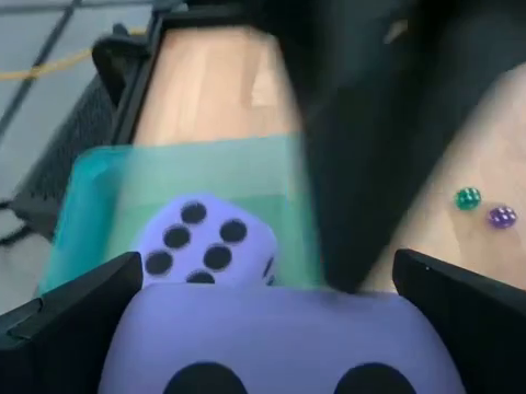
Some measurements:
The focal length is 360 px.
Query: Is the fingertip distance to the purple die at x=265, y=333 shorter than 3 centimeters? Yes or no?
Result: no
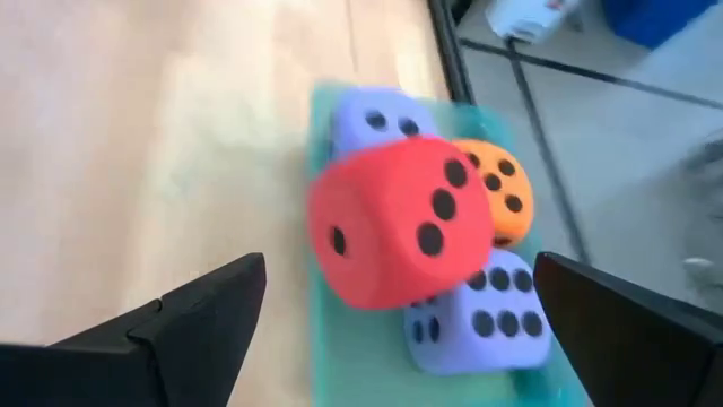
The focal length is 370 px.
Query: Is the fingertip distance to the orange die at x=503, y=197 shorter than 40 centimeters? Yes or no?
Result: yes
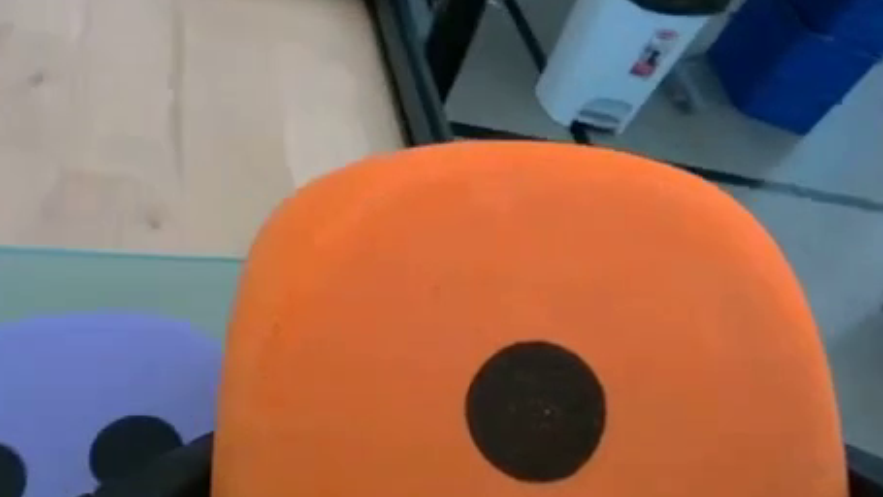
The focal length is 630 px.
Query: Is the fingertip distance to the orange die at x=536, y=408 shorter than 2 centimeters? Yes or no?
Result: no
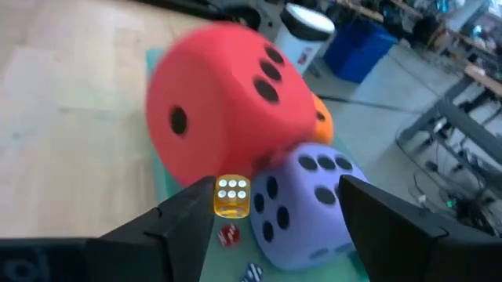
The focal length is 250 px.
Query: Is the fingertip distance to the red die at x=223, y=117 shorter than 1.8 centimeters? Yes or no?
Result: no
